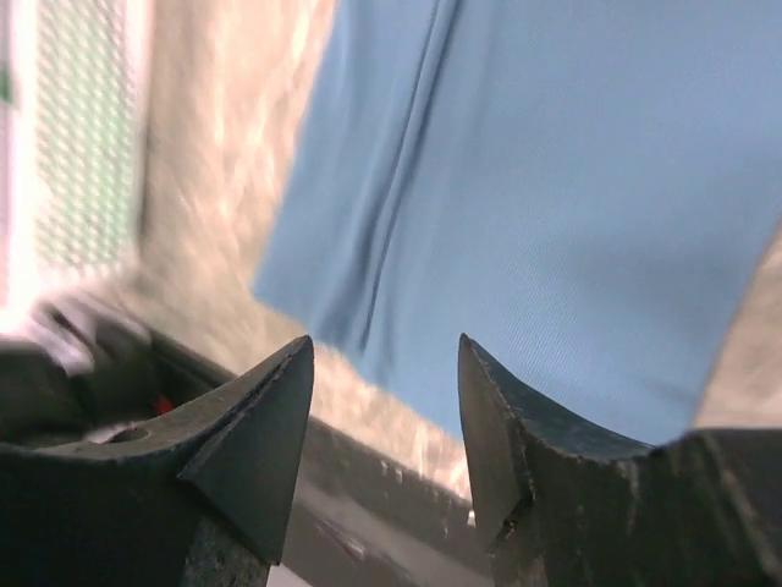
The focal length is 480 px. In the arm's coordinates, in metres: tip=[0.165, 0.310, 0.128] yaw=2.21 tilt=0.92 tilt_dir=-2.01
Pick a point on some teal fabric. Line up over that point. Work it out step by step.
Teal fabric: pixel (541, 177)
Spot straight below the gripper: (517, 306)
Error right in the image ≈ 0.011 m
Error up in the image ≈ 0.067 m
Image right, in the arm's axes = (cos(yaw), sin(yaw)) = (cos(2.21), sin(2.21)) = (-0.597, 0.803)
Image up, in the arm's axes = (-sin(yaw), cos(yaw)) = (-0.803, -0.597)
Move = error right * image right + error up * image up = 0.011 * (-0.597, 0.803) + 0.067 * (-0.803, -0.597) = (-0.060, -0.031) m
New position = tip + move = (0.165, 0.310) + (-0.060, -0.031) = (0.105, 0.279) m
Length of the move = sqrt((-0.060)^2 + (-0.031)^2) = 0.068 m
Lined up before the move (within 0.02 m)? 0.068 >= 0.02, so no
